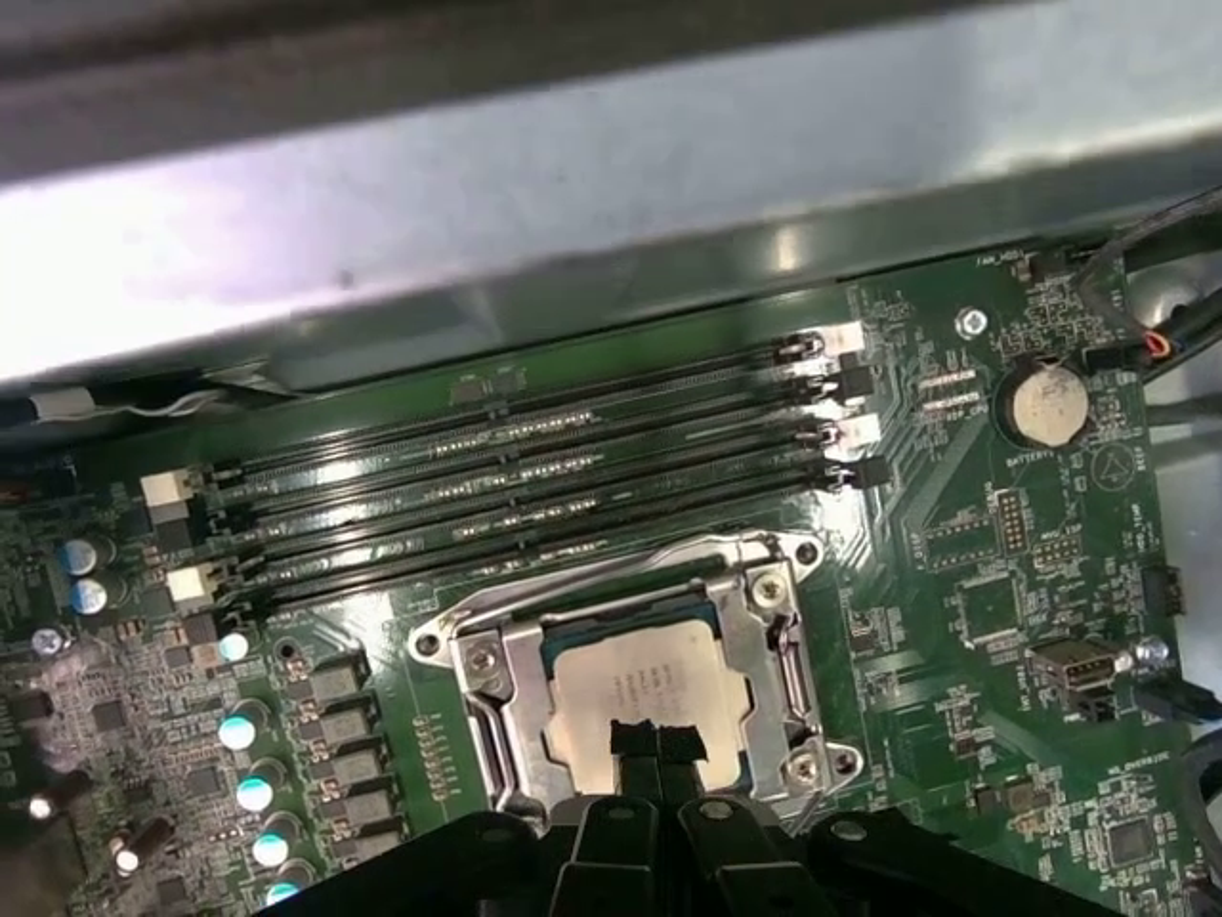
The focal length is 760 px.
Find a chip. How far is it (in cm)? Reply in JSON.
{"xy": [1131, 841], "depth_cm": 20.6}
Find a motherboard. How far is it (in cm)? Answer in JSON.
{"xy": [833, 526], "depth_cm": 18.9}
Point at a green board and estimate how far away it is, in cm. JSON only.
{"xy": [995, 545], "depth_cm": 19.4}
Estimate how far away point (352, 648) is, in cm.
18.0
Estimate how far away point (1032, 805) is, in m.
0.201
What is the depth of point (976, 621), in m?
0.196
